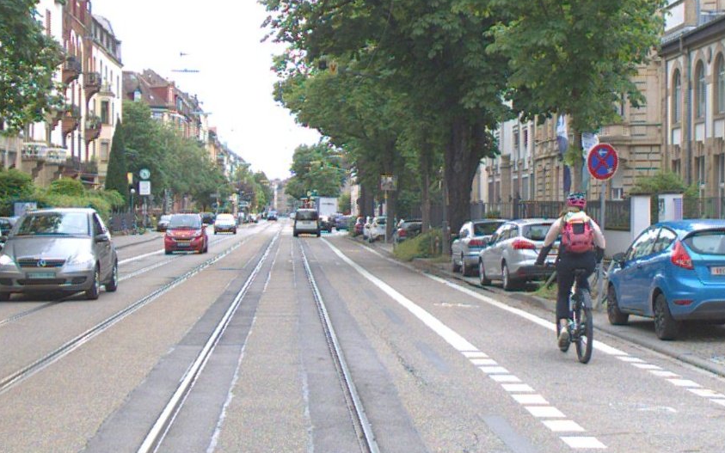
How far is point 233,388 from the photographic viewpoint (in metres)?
12.2

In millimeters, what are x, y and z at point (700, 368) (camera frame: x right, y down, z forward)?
(3625, 1453, 14843)

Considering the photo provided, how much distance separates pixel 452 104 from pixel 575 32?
57.4 ft

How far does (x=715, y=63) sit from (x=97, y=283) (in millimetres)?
31768

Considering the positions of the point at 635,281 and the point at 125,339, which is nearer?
the point at 125,339

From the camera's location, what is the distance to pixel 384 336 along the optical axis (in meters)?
17.3

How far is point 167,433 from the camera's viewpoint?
985 cm

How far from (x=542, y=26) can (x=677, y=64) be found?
1244 inches

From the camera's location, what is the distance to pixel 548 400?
11.5 meters

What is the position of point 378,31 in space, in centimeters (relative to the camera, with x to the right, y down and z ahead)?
(53, -619, 4600)

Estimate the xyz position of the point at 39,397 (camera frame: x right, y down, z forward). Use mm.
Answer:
(-2638, 1331, 11426)

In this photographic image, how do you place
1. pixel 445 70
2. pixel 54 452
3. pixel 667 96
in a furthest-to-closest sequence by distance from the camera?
pixel 667 96
pixel 445 70
pixel 54 452

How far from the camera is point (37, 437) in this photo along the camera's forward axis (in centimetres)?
938

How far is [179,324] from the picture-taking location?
62.1 ft

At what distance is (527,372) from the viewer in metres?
13.5

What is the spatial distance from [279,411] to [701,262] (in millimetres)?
8004

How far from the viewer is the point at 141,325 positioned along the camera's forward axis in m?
18.8

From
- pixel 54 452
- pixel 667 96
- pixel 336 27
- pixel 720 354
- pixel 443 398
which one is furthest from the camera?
pixel 667 96

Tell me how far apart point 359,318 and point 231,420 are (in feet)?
32.4

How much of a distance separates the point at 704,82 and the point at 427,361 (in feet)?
130

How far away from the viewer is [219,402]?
11145 millimetres

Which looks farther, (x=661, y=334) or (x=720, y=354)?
(x=661, y=334)

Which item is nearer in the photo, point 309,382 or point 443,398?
point 443,398
